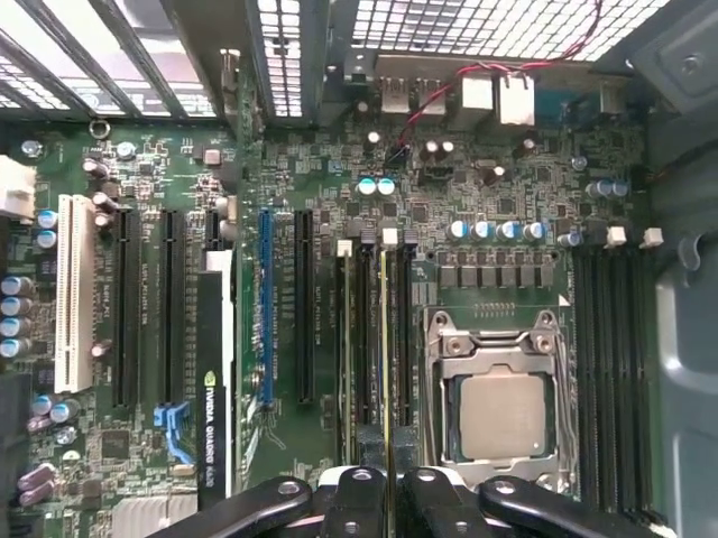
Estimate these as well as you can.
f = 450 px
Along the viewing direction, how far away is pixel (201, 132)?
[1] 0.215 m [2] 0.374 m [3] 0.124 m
[1]
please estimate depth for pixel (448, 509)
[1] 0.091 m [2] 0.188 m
[1]
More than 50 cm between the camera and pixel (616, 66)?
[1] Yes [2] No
[2]
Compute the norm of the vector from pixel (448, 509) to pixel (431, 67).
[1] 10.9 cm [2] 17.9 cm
[2]
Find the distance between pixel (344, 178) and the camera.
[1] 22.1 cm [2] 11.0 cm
[1]
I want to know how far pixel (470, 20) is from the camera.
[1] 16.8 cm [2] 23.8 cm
[1]
